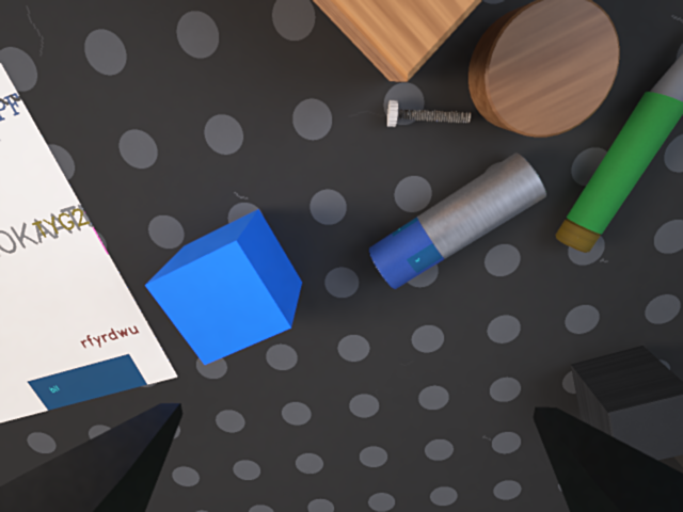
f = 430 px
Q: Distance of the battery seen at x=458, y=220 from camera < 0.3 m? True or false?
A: True.
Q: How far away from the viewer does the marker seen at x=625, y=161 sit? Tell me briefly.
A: Roughly 0.161 m from the viewpoint.
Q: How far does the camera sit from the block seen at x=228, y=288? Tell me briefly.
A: 0.156 m.
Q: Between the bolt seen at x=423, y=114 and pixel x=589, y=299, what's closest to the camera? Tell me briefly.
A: Pretty sure it's the bolt seen at x=423, y=114.
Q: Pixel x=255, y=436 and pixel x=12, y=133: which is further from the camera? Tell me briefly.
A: Pixel x=255, y=436 is further.
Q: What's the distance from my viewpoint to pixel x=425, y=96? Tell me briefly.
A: Roughly 0.167 m.
